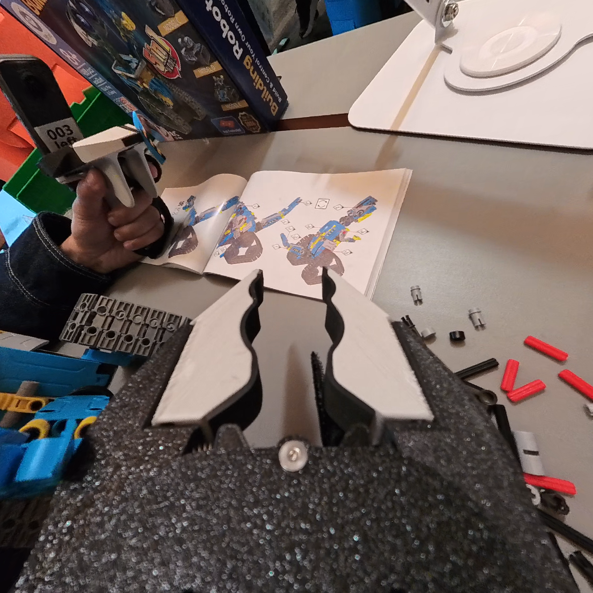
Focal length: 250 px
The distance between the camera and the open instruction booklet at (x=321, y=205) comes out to 9.1 in.
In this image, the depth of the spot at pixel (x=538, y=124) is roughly 6.6 in.
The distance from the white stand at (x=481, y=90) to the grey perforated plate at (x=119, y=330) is 13.3 in.
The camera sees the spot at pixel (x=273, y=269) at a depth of 8.8 in.
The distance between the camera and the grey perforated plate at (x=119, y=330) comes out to 7.4 in.
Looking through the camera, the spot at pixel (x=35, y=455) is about 2.2 in away.
